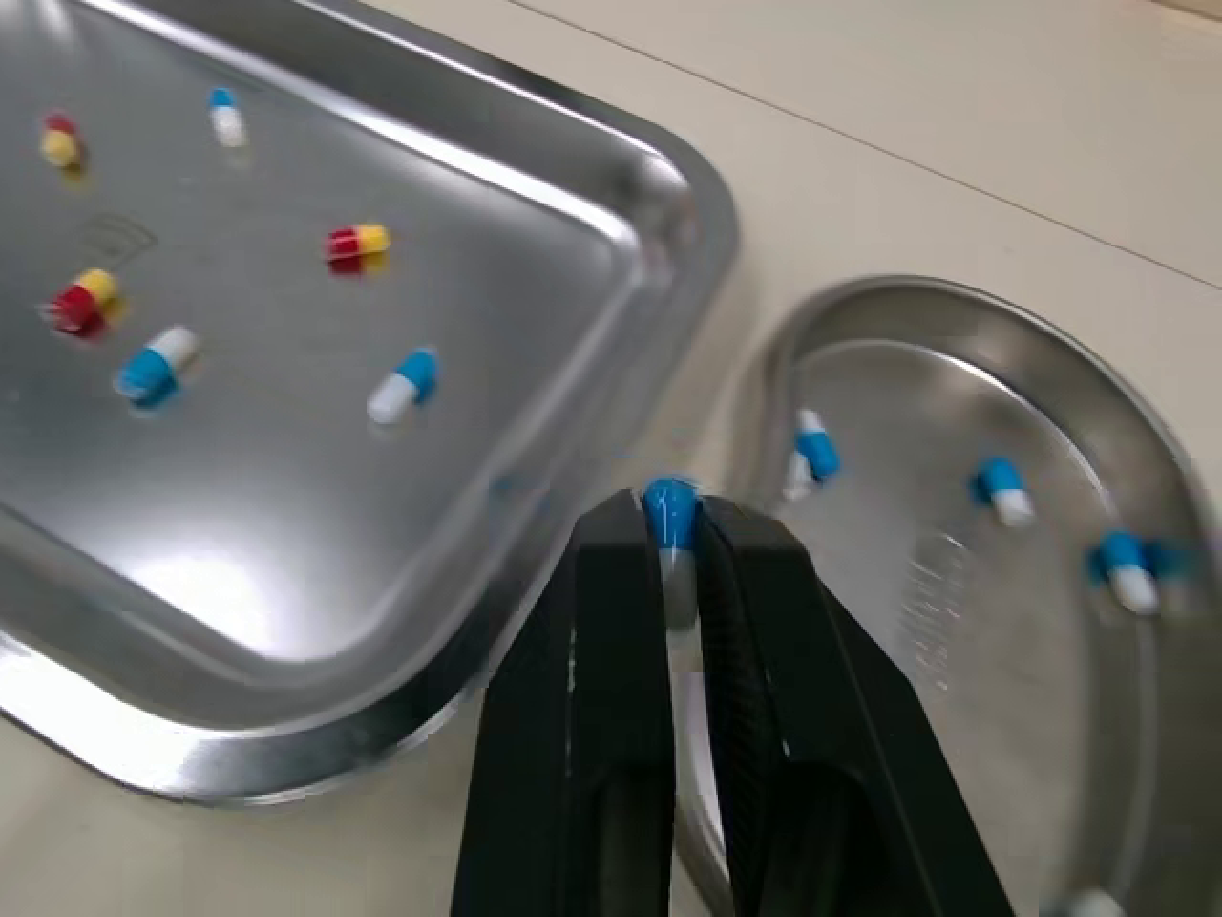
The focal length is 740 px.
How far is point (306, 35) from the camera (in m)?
0.240
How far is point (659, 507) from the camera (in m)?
0.100
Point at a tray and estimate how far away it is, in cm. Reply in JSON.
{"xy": [260, 583], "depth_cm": 16.0}
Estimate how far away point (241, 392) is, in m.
0.186
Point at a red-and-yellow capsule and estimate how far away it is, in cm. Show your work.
Location: (354, 239)
Opposite edges: (326, 245), (389, 236)
Size in pixels = sqrt((389 - 326)^2 + (245 - 236)^2) = 64 px
Actual size ≈ 1.7 cm
Depth = focal length * actual size / size in pixels = 740 * 1.7 / 64 = 19.7 cm
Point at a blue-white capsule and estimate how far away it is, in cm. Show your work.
Location: (409, 386)
Opposite edges: (371, 420), (436, 360)
Size in pixels = sqrt((436 - 371)^2 + (420 - 360)^2) = 88 px
Actual size ≈ 2.2 cm
Depth = focal length * actual size / size in pixels = 740 * 2.2 / 88 = 18.5 cm
